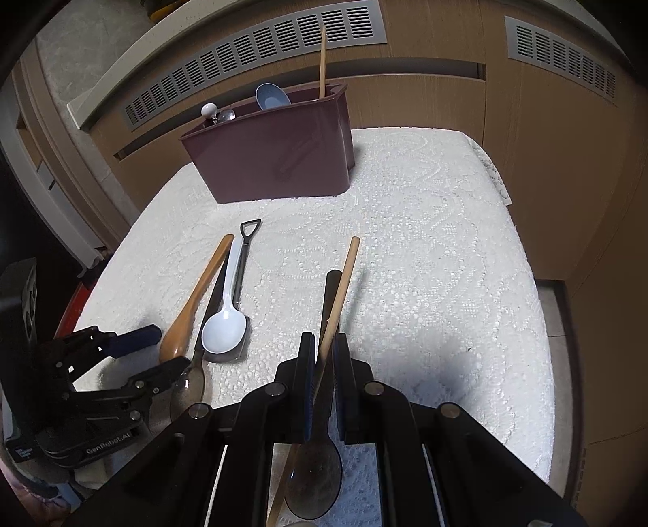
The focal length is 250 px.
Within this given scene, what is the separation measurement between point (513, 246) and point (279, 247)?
21.0cm

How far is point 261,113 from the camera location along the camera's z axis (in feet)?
0.610

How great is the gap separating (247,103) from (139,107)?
373 mm

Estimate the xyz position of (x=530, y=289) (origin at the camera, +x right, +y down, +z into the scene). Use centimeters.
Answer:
(16.0, 1.1, 14.2)

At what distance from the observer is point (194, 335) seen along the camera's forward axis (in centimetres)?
18.4

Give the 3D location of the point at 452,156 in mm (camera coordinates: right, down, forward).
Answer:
(167, -152, 263)

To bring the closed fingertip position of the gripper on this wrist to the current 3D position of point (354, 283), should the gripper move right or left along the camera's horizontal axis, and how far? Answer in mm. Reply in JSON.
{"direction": "right", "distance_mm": 22}

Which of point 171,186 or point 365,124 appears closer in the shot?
point 365,124

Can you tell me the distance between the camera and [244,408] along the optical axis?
6.7 cm

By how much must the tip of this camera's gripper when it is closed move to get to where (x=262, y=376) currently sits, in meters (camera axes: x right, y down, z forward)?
(-0.041, 0.031, 0.023)

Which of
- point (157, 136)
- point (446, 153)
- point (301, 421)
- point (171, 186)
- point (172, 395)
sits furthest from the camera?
point (157, 136)

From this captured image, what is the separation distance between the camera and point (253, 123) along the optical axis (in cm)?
19.6

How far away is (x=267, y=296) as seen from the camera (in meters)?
0.192

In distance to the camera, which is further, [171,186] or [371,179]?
[171,186]

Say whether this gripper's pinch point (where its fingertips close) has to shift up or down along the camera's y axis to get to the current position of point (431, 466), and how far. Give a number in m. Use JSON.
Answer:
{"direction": "down", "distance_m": 0.024}

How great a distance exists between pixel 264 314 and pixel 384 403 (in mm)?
129

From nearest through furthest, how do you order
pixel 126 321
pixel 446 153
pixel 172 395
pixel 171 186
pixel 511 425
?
pixel 511 425 < pixel 172 395 < pixel 126 321 < pixel 446 153 < pixel 171 186

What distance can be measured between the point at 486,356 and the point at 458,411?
0.088m

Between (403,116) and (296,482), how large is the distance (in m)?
0.459

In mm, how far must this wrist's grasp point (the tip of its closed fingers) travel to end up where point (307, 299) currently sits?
57

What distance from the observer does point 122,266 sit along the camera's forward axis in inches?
11.07

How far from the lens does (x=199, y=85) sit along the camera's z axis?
32.2 centimetres

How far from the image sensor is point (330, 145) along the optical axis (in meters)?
0.207

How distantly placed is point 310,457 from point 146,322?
20.3cm

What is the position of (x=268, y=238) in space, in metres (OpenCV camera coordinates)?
(-0.051, -0.034, 0.232)

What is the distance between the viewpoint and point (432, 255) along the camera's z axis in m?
0.182

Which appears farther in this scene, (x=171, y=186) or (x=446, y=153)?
(x=171, y=186)
